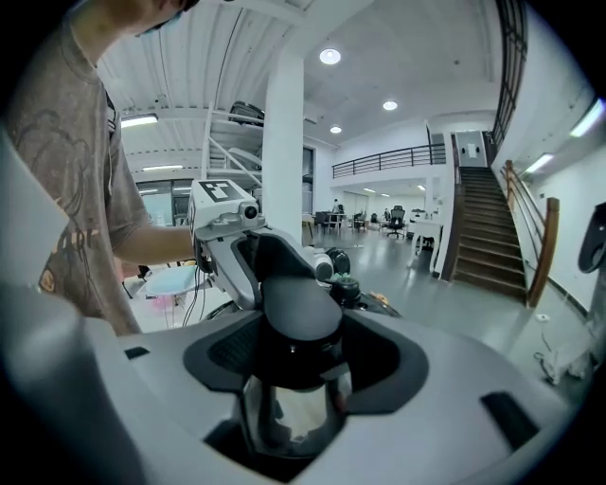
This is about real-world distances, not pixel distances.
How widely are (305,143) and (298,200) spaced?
22.277 feet

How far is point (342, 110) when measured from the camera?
4.486 m

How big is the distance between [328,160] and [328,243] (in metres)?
5.511

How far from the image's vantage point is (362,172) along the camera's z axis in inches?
241.66

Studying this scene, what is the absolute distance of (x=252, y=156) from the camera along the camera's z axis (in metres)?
1.154

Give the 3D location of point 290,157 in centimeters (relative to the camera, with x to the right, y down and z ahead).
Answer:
(-9.3, -60.4, 96.6)

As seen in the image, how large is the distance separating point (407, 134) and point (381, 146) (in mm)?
1278

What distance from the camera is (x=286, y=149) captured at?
93.9 cm

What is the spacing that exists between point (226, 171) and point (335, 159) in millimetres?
7835

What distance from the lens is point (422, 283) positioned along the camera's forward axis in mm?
1471

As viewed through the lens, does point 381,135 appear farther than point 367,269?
Yes

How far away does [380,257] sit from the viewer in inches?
100.69

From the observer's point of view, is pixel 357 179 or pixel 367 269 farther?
pixel 357 179

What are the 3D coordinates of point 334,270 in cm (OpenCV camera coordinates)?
(34.0, 33.0, 148.5)

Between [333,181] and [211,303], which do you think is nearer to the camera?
[211,303]

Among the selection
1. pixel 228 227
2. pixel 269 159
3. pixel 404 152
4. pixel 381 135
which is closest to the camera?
pixel 228 227

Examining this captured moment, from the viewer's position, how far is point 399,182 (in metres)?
5.212

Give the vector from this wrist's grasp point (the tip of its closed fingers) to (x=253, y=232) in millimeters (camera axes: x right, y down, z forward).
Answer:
(-59, -62, 78)

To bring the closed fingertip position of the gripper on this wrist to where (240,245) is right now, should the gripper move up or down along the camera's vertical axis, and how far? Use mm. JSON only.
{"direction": "up", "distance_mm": 46}

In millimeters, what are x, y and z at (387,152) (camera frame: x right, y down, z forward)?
(3644, -3766, 5038)

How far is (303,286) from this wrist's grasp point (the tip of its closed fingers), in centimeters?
3.1

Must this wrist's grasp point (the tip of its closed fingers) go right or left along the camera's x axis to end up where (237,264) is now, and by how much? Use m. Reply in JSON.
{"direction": "left", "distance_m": 0.055}

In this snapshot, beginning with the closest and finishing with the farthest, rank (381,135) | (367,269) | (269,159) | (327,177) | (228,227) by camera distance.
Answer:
(228,227)
(269,159)
(367,269)
(381,135)
(327,177)

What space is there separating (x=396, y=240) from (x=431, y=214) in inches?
67.28

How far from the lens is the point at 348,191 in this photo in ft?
24.024

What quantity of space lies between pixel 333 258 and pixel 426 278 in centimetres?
143.1

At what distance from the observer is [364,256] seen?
8.738 ft
